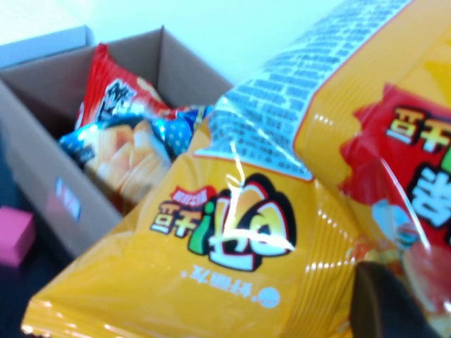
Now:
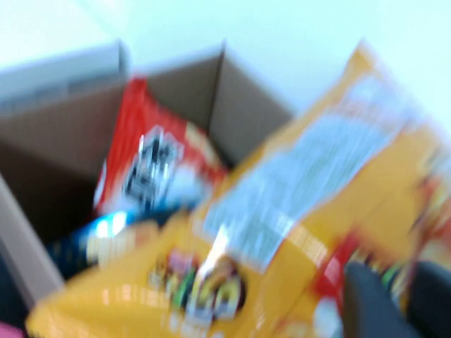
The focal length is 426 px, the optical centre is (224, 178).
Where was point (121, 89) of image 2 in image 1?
[91, 51]
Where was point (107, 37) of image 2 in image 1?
[74, 18]
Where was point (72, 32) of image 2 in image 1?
[45, 15]
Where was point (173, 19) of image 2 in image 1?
[128, 1]
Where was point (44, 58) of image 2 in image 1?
[24, 36]
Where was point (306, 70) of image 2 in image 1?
[226, 37]
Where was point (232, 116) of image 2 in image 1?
[177, 76]
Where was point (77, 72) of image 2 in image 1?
[51, 48]
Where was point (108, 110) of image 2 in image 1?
[81, 68]
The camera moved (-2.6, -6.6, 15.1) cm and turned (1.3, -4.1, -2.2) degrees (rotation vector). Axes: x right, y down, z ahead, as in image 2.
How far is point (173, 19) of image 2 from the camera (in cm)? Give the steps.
Match in image 1: (128, 1)
Lens distortion: small
With the camera's turn undone = (128, 1) rotated by (-1.3, 4.1, 2.2) degrees = (167, 12)
Shift in y = 12 - 19 = -7 px, too small to triangulate
Depth by eye ≈ 51.7 cm
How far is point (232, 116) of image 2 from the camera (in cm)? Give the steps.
Match in image 1: (177, 76)
Lens distortion: small
With the camera's turn undone = (177, 76) rotated by (-1.3, 4.1, 2.2) degrees = (212, 86)
Shift in y = 86 - 116 = -30 px
Pixels from centre = 86 - 178 = -92 px
Depth = (focal length · move down - pixels from centre · move ahead) / shift = (426 · (-6.6) - (-92) · 15.1) / (-30) = (-2811.6 - (-1389.2)) / (-30) = -1422.4 / (-30) = 47.4 cm
